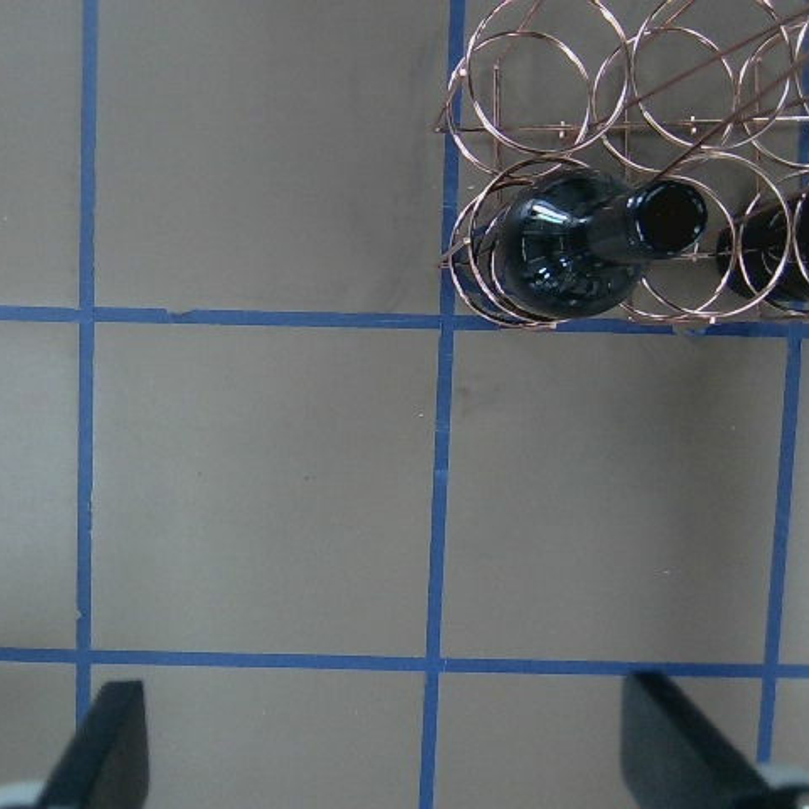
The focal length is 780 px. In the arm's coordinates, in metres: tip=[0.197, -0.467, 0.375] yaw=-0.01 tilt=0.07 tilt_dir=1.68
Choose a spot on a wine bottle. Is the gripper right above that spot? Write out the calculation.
Wine bottle: at (573, 243)
Where the gripper would land: (345, 477)
Gap right in the image ≈ 0.101 m
Gap up in the image ≈ 0.124 m
Image right, in the arm's axes = (cos(yaw), sin(yaw)) = (cos(-0.01), sin(-0.01)) = (1.000, -0.010)
Image up, in the arm's axes = (-sin(yaw), cos(yaw)) = (0.010, 1.000)
Move = gap right × image right + gap up × image up = 0.101 × (1.000, -0.010) + 0.124 × (0.010, 1.000) = (0.102, 0.123) m
New position = tip + move = (0.197, -0.467) + (0.102, 0.123) = (0.299, -0.344) m
Distance to move = √(0.102² + 0.123²) = 0.160 m
Lined up (within 0.02 m)? 0.160 ≥ 0.02, so no
